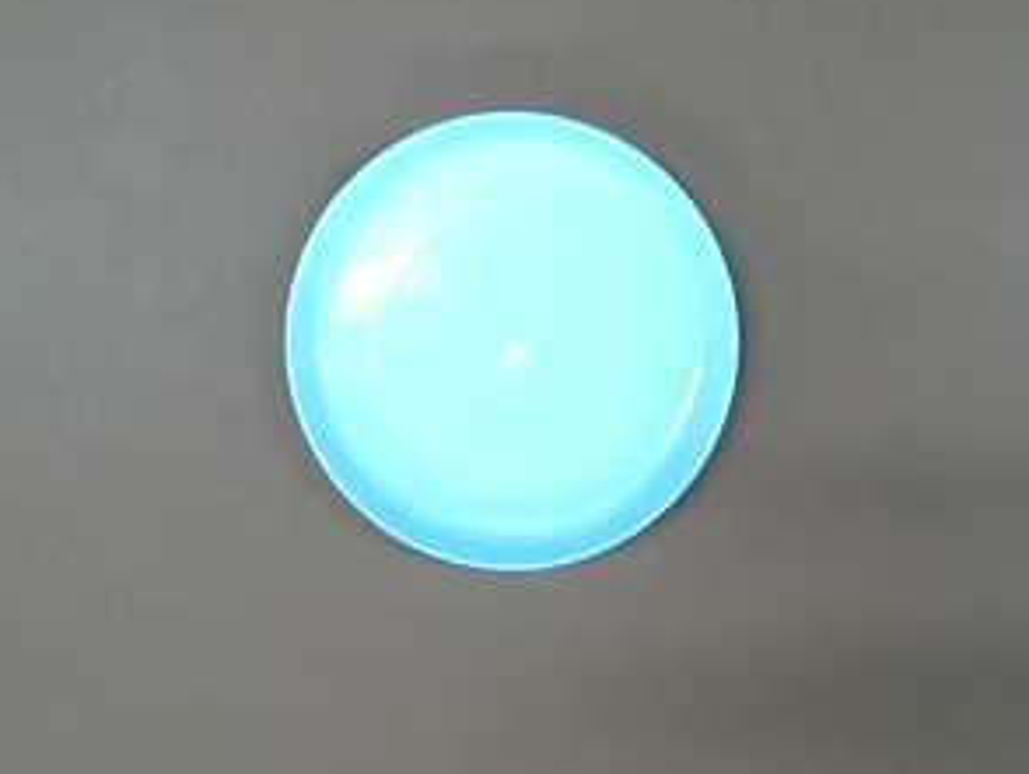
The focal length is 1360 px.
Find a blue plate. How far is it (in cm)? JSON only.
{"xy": [509, 299], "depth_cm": 56.3}
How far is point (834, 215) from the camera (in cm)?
56.7
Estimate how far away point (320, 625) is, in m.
0.593
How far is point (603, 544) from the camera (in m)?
0.572
